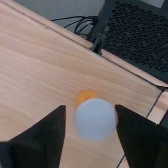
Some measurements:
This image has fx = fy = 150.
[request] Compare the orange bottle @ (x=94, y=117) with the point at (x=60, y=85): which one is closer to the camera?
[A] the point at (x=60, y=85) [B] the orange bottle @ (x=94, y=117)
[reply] B
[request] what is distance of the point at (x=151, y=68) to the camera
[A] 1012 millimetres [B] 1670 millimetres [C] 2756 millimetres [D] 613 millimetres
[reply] D
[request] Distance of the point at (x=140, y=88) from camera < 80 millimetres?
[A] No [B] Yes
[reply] A
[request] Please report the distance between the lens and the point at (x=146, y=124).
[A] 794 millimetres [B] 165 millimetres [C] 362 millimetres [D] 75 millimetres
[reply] D
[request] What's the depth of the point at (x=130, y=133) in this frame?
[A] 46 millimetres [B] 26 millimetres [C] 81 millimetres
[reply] C
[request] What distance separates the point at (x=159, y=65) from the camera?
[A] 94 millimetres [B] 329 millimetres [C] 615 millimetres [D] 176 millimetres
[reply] C
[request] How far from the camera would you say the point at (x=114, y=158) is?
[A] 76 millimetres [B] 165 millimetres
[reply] B
